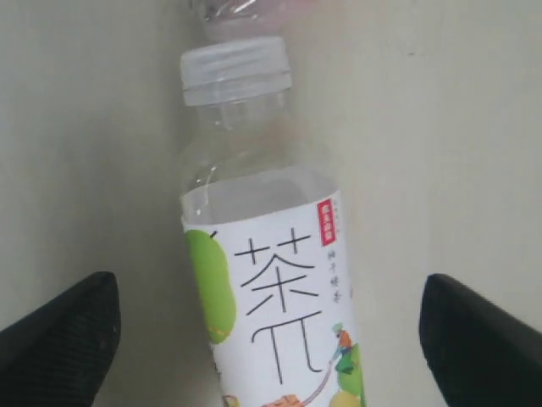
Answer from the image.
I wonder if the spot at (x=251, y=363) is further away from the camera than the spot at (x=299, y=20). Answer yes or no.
no
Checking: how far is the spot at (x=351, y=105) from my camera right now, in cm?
about 20.1 centimeters
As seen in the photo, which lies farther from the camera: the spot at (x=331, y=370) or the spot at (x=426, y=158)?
the spot at (x=426, y=158)
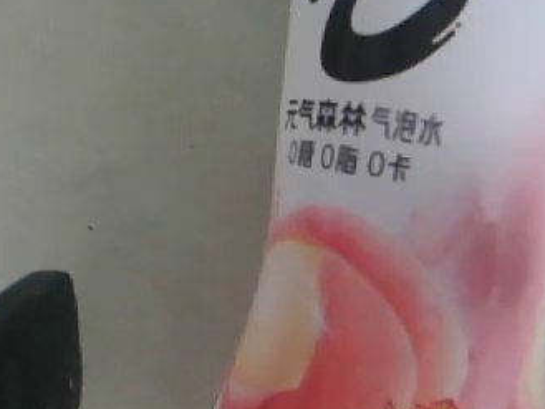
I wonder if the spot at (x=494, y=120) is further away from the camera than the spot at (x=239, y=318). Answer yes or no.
no
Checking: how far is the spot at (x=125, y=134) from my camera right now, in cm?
about 19.9 centimeters
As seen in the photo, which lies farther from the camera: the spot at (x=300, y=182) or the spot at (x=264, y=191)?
the spot at (x=264, y=191)
